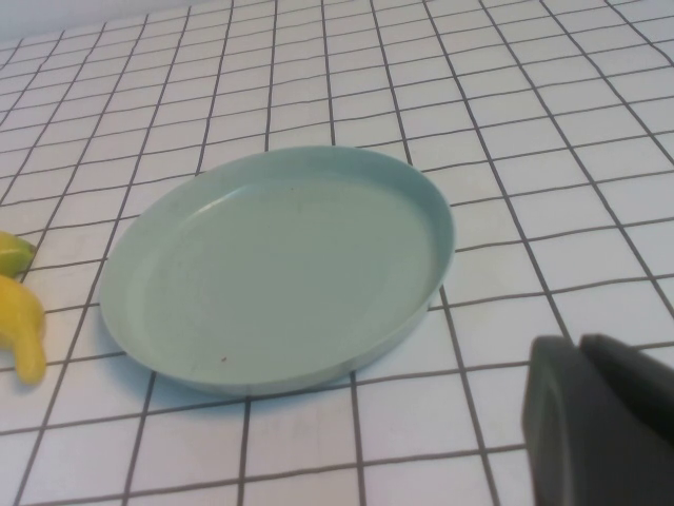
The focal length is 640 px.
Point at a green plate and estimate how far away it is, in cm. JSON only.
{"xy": [273, 268], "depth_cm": 37.1}
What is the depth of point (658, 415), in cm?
9.1
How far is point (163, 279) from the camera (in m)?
0.38
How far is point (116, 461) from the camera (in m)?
0.30
